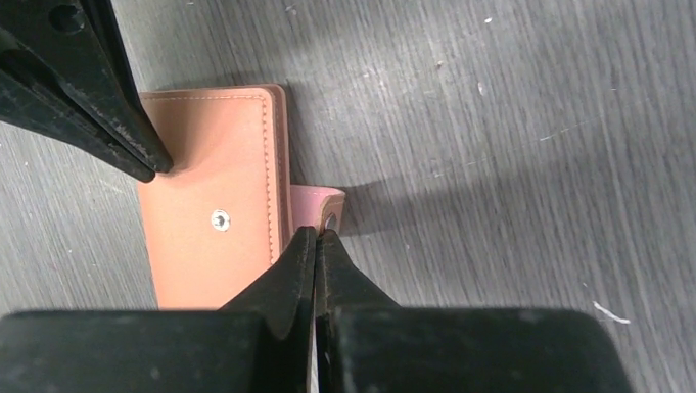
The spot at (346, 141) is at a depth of 17 cm.
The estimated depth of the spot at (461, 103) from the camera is 15 cm.
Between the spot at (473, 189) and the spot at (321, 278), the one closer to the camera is the spot at (321, 278).
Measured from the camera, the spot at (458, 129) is 16 cm away.
